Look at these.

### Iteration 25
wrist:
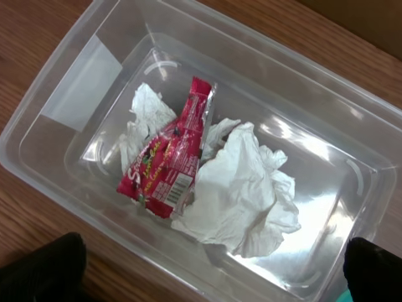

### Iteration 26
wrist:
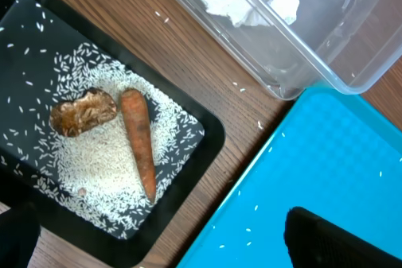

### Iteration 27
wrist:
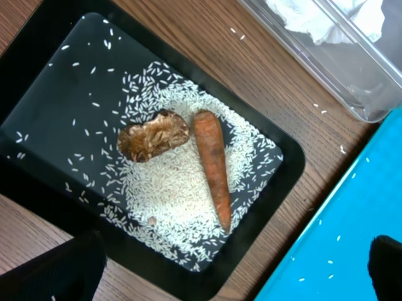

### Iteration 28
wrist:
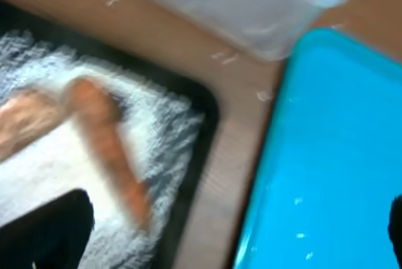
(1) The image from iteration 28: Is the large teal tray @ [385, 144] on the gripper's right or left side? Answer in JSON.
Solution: {"value": "right"}
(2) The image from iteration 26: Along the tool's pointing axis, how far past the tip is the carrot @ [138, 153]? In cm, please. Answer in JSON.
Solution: {"value_cm": 15.8}
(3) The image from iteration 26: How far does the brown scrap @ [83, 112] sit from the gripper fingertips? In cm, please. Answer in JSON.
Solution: {"value_cm": 18.9}
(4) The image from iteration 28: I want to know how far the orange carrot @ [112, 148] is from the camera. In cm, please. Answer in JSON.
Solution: {"value_cm": 21.9}
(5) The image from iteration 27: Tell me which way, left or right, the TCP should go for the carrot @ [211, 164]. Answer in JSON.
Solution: {"value": "left"}
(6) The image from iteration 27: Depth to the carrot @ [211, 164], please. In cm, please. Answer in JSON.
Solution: {"value_cm": 26.7}
